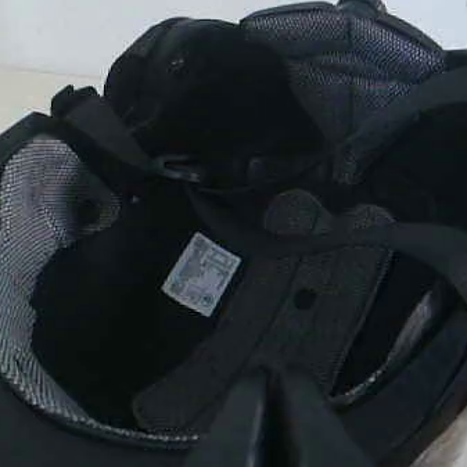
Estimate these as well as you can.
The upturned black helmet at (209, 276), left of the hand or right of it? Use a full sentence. Relative to the end effector, the upturned black helmet at (209, 276) falls on the left.
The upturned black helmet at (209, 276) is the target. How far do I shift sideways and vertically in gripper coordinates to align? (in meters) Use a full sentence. In the gripper frame, pointing the fingers straight at the upturned black helmet at (209, 276) calls for a shift of 0.033 meters to the left and 0.083 meters down.
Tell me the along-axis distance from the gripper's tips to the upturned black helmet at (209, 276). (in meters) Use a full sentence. To be level with the upturned black helmet at (209, 276), the gripper must still advance 0.246 meters.
